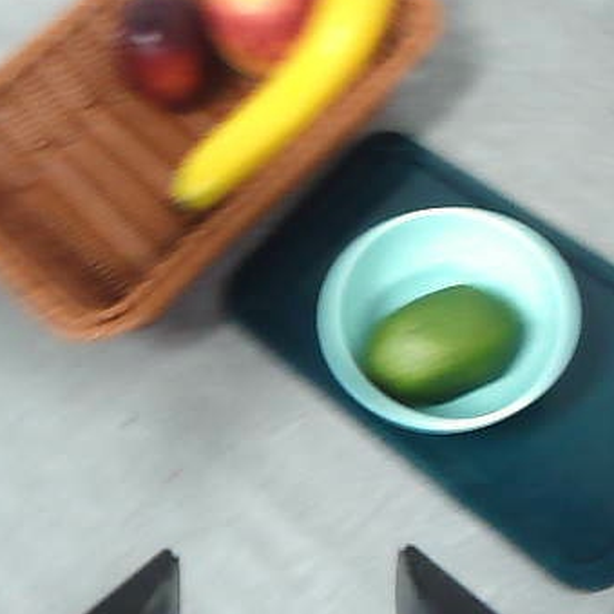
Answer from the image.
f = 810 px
To grasp the bowl at (364,303), the jaws have to slide right.
In the gripper's forward direction, the gap from the tips to the bowl at (364,303) measures 12.7in.
